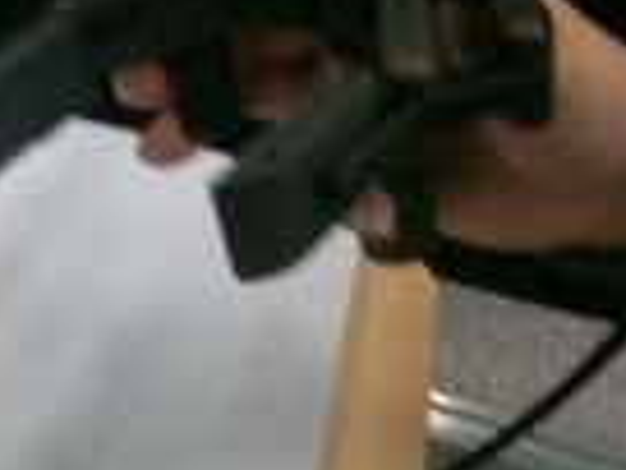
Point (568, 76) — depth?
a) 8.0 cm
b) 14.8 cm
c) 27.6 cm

c

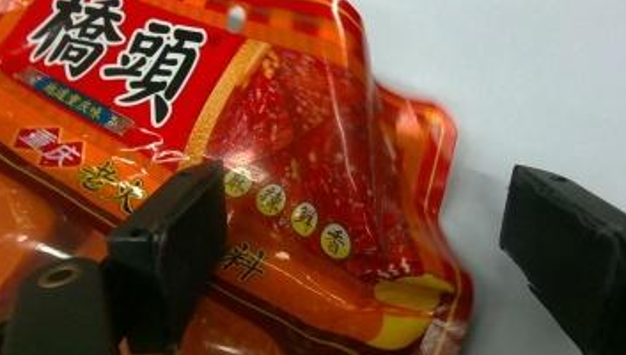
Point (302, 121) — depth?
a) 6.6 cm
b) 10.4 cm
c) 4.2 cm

b

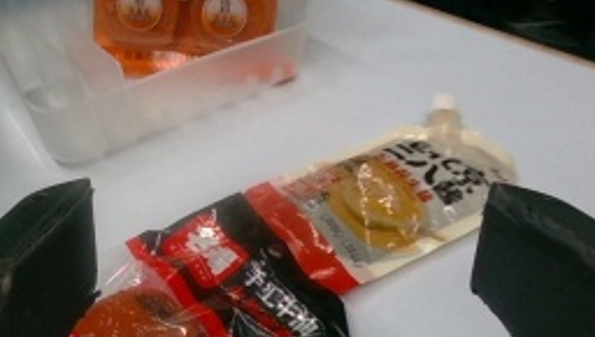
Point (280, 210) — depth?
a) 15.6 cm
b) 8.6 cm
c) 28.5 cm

c

